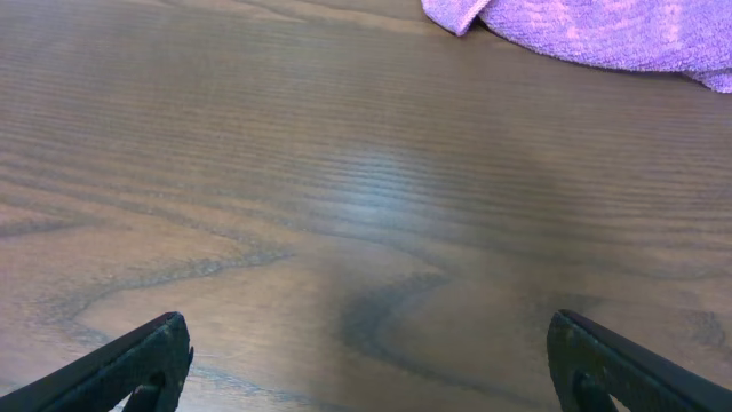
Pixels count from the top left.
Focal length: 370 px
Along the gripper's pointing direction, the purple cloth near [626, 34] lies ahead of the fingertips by 0.202 m.
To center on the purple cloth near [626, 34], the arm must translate right.
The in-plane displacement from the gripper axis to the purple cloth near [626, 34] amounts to 0.176 m to the right and 0.072 m up.
